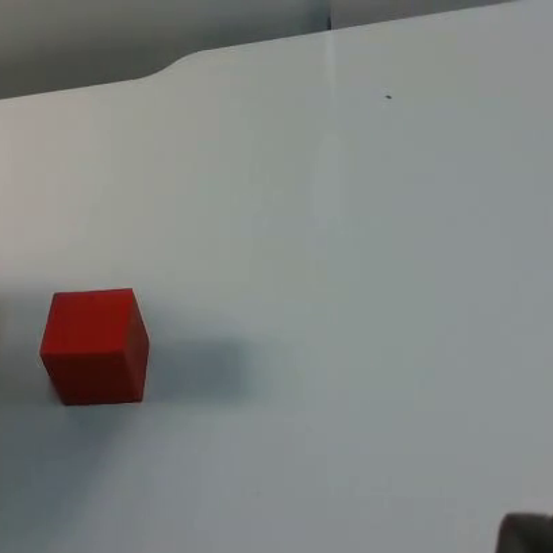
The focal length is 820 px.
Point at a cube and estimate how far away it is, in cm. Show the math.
Location: (95, 346)
Edge pixels: (92, 291), (98, 405)
Apparent span = √((98 − 92)² + (405 − 291)²) = 114 px
Actual span ≈ 6.9 cm
Depth = focal length × actual span ÷ apparent span = 820 × 6.9 ÷ 114 = 49.6 cm
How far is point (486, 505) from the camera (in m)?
0.429
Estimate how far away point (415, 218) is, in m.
0.577
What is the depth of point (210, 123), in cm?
68.3
